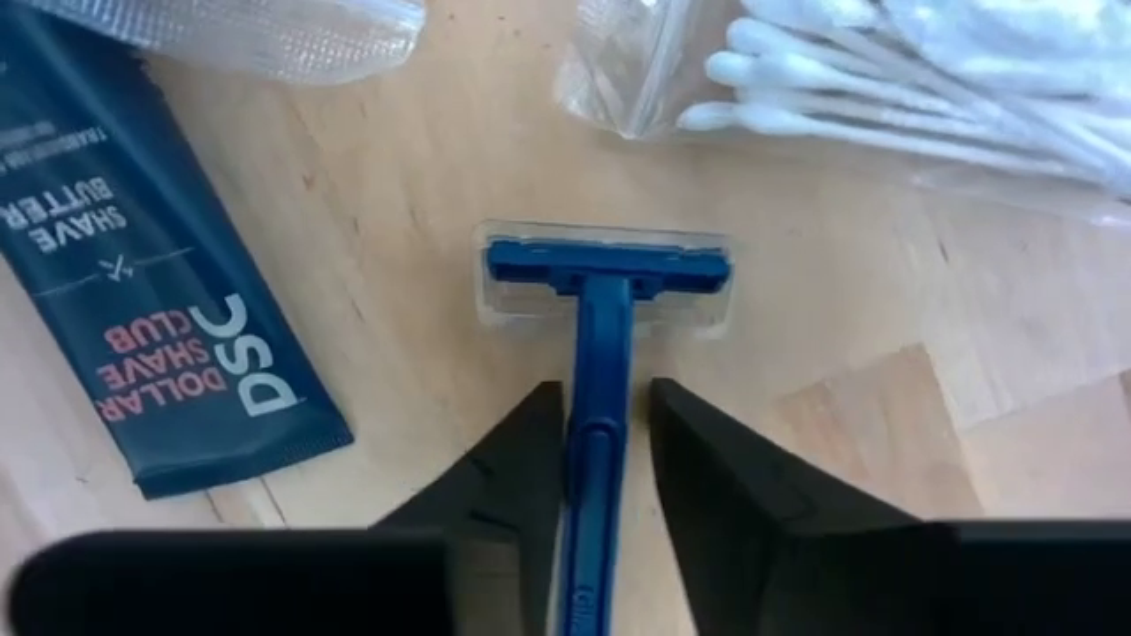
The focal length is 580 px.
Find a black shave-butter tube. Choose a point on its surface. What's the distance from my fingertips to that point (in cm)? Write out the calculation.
Where the fingertips would meet: at (619, 413), depth ≈ 10.9 cm
Black shave-butter tube: at (177, 281), depth ≈ 9.6 cm
Ahead = object depth - fingertip depth = 9.6 - 10.9 = -1.3 cm
Right of the fingertips ≈ -7.5 cm
Down from the fingertips ≈ -2.4 cm
Distance = √(ahead² + right² + down²) = √((-1.3)² + (-7.5)² + (-2.4)²) = 8.0 cm
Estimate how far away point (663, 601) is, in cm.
11.6
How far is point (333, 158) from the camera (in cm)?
10.2
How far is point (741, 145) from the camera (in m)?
0.098
